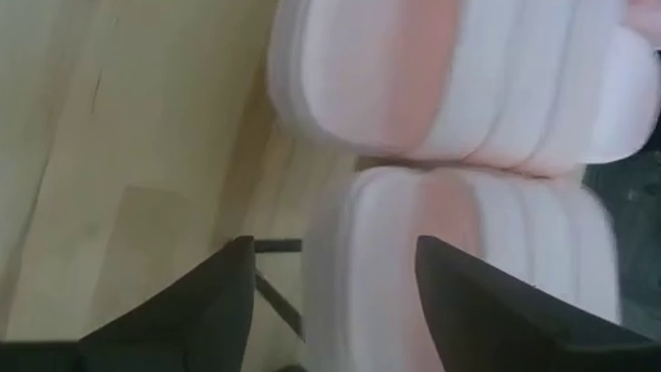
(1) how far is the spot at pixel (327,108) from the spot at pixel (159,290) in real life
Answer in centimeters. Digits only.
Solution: 22.6
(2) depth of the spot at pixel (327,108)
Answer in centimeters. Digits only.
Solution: 13.6
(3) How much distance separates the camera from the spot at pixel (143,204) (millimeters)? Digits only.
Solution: 275
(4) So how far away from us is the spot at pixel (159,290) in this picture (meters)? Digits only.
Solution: 0.296
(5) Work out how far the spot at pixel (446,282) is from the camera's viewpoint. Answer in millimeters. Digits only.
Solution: 91
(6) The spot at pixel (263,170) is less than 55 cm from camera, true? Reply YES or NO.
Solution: YES
